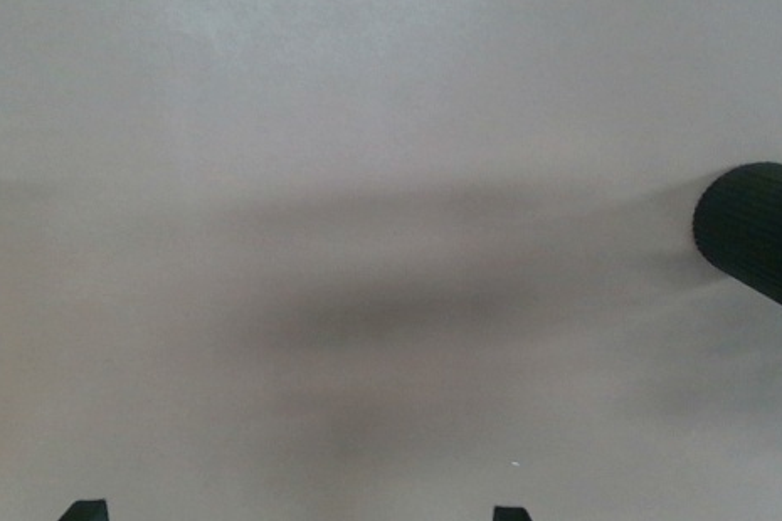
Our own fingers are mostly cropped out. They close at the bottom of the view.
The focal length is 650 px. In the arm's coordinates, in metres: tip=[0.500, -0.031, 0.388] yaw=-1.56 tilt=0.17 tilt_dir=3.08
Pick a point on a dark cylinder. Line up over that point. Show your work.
Dark cylinder: pixel (772, 224)
Where the gripper would land: (336, 221)
Error right in the image ≈ 0.294 m
Error up in the image ≈ 0.016 m
Image right, in the arm's axes = (cos(yaw), sin(yaw)) = (cos(-1.56), sin(-1.56)) = (0.011, -1.000)
Image up, in the arm's axes = (-sin(yaw), cos(yaw)) = (1.000, 0.011)
Move = error right * image right + error up * image up = 0.294 * (0.011, -1.000) + 0.016 * (1.000, 0.011) = (0.019, -0.294) m
Goal = tip + move = (0.500, -0.031) + (0.019, -0.294) = (0.519, -0.325) m
Distance to move = sqrt(0.019^2 + (-0.294)^2) = 0.295 m
Lined up to begin with (within 0.02 m)? 0.295 >= 0.02, so no
